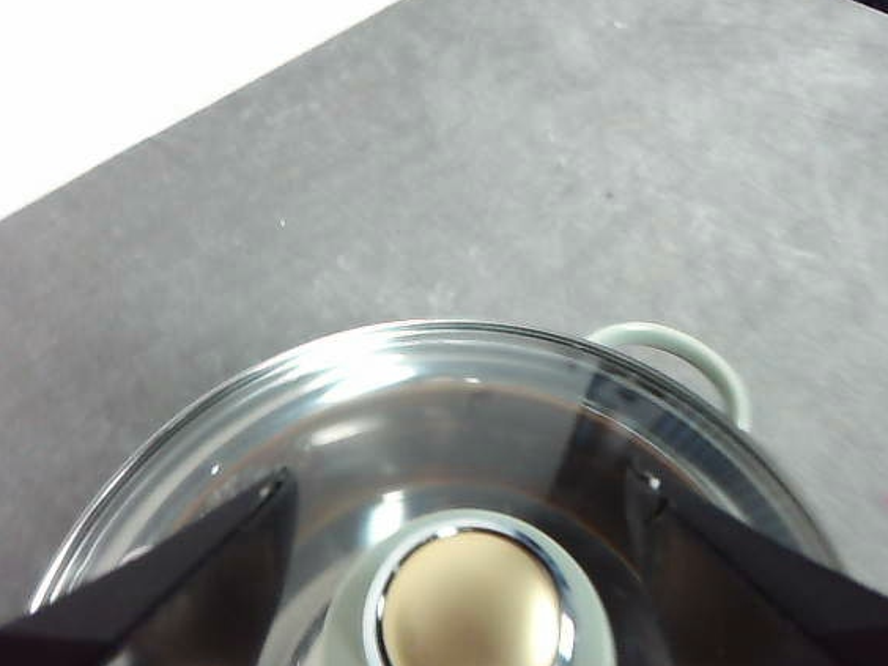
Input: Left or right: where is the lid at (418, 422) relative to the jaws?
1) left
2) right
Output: 1
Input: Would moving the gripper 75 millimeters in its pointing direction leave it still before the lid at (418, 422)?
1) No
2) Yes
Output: 2
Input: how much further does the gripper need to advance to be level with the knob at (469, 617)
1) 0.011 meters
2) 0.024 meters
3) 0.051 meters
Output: 1
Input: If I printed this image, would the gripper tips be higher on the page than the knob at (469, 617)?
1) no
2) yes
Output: 2
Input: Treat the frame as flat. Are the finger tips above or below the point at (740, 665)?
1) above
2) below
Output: 1
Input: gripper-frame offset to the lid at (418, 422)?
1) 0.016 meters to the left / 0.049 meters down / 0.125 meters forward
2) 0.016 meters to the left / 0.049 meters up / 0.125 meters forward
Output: 1
